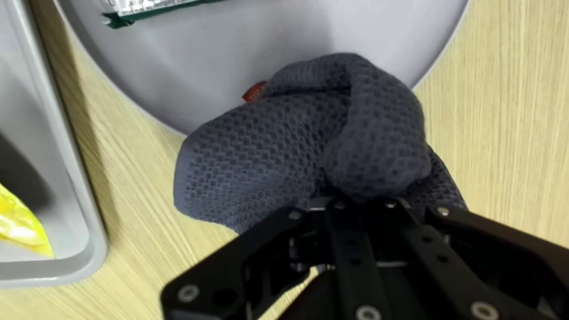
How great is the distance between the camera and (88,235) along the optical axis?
0.998 feet

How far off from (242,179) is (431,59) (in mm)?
179

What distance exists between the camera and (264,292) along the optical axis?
10.5 centimetres

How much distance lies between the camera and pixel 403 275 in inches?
3.58

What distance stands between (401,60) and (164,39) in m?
0.173

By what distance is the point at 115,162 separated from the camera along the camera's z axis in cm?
27.2

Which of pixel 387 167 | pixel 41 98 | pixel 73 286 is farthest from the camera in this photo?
pixel 73 286

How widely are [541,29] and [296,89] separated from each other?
225mm

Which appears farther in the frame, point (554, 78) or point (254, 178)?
point (554, 78)

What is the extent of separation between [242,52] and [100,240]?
0.690 ft

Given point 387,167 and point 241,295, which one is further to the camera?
point 387,167

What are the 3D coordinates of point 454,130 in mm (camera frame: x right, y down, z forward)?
(151, -23, 294)

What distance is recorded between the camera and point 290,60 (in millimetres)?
240

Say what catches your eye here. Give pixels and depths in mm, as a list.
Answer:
- dark grey waffle-weave cloth (266, 147): 145 mm

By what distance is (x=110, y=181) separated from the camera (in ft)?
0.920

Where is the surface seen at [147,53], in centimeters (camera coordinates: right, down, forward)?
(-9.7, -7.1, 22.5)

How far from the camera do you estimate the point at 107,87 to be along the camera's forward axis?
0.782 ft

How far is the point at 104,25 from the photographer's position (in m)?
0.210
